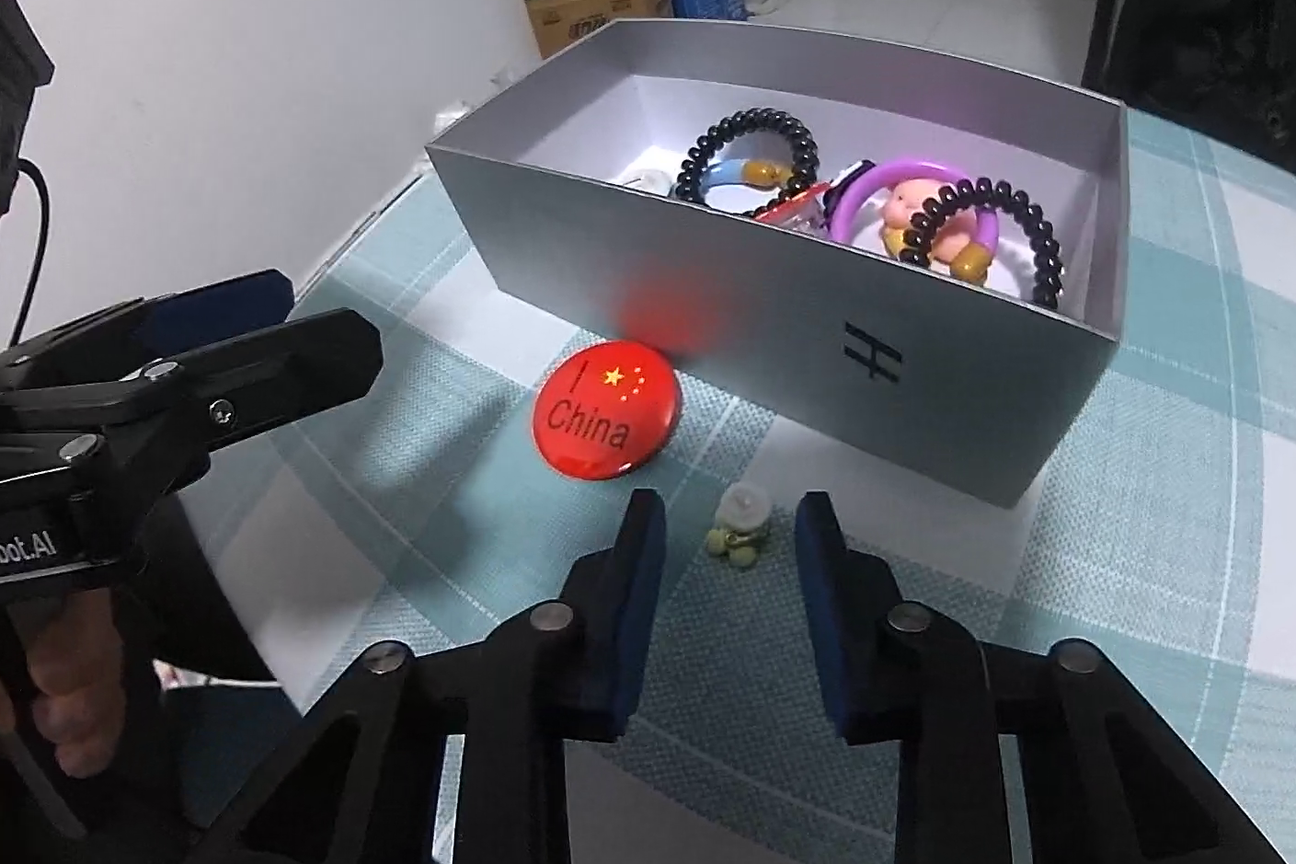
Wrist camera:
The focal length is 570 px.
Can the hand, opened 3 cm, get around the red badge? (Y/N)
N.
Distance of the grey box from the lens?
10.5 cm.
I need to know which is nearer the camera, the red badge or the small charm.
The small charm.
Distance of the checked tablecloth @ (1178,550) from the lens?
10.4 cm.
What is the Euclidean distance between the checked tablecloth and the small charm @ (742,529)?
11.2 cm.
